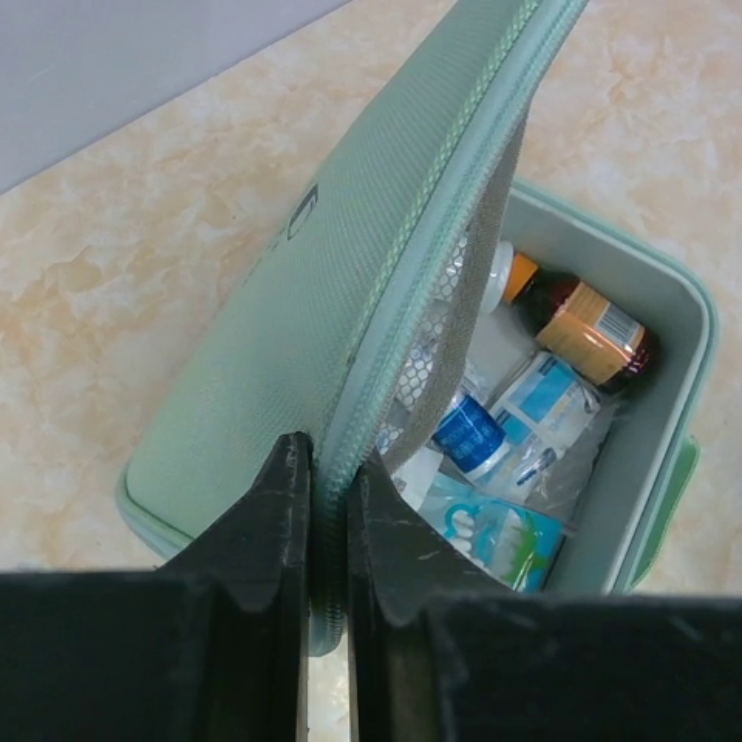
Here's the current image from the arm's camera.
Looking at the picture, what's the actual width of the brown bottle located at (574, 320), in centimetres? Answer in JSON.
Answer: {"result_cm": 4.2}
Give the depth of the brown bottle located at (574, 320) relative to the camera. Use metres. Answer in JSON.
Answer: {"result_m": 0.388}
